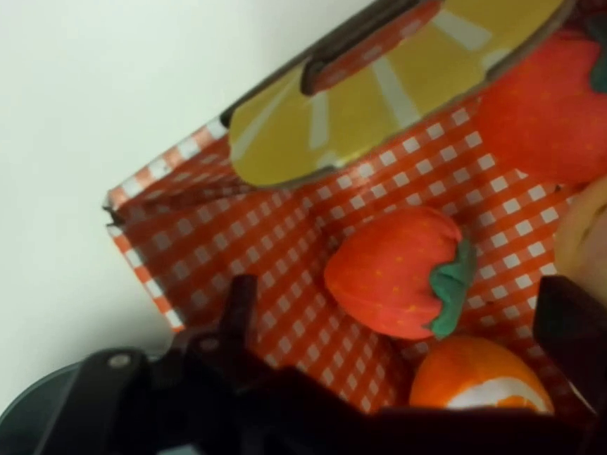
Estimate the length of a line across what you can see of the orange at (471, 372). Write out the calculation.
True span: about 4.5 cm
Opposite edges: (417, 370), (536, 375)
Span in the image = sqrt((536 - 417)^2 + (375 - 370)^2) = 119 px
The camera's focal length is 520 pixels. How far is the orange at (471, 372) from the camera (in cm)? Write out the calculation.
Distance = focal length * true span / span in the image = 520 * 4.5 / 119 = 19.7 cm
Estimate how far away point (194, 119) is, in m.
0.243
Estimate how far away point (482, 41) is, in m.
0.088
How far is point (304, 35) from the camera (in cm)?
22.2
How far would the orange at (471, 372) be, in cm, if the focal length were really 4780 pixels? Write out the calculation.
Distance = focal length * true span / span in the image = 4780 * 4.5 / 119 = 180.8 cm
